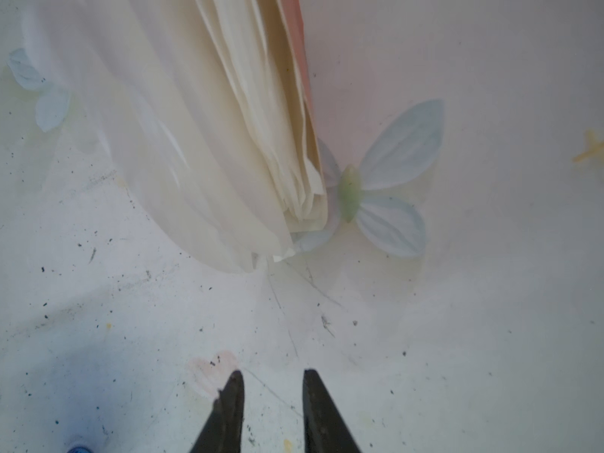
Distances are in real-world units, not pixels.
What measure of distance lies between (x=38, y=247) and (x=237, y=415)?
223 millimetres

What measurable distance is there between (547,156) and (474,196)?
40 millimetres

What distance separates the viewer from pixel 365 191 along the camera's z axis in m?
0.160

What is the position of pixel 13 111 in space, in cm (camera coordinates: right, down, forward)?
(-24.5, -9.2, 19.3)

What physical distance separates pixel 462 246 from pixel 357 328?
0.238 ft

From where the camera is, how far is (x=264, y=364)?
154 millimetres

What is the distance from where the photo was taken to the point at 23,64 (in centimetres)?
19.6

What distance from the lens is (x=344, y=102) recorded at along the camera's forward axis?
0.167 meters

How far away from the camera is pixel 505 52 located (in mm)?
163

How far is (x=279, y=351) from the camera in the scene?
0.154 metres

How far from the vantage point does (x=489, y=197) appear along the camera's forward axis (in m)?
0.155

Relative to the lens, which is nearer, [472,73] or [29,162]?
[472,73]

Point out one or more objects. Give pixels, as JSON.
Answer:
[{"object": "filter pack", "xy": [251, 137]}]

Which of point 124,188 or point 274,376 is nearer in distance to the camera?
point 274,376

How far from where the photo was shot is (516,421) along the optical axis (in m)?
0.142

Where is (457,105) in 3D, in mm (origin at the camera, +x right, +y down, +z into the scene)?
(88, -65, 162)

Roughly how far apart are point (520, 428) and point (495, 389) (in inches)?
0.81
